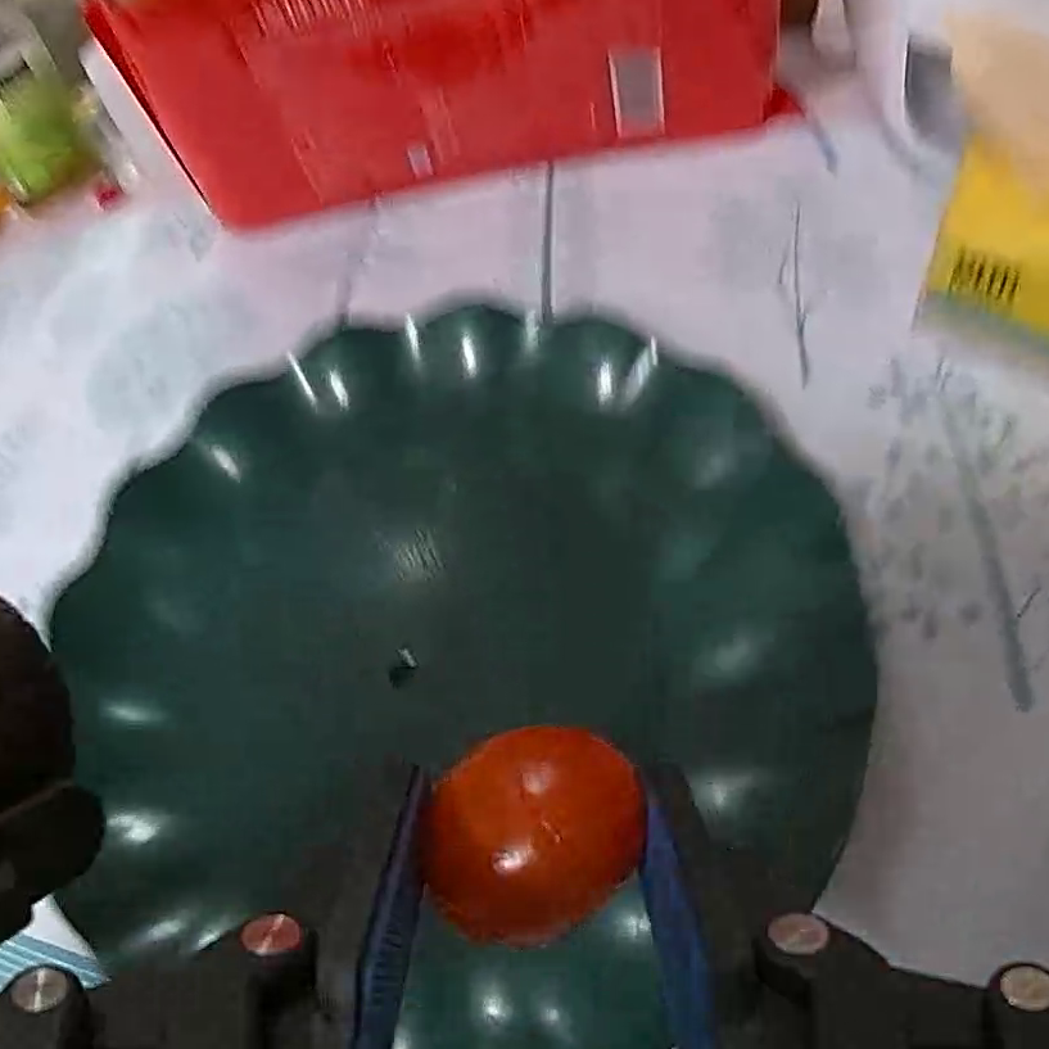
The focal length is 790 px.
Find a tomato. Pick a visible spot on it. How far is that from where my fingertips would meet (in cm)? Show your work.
Where the fingertips would meet: at (536, 796), depth ≈ 12.9 cm
Tomato: at (530, 830), depth ≈ 10.5 cm
Forward = object depth - fingertip depth = 10.5 - 12.9 = -2.4 cm
Right of the fingertips ≈ -0.1 cm
Down from the fingertips ≈ -0.2 cm
Distance = √(forward² + right² + down²) = √((-2.4)² + (-0.1)² + (-0.2)²) = 2.4 cm
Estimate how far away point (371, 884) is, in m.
0.084
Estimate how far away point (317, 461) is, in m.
0.250
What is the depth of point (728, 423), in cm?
21.1
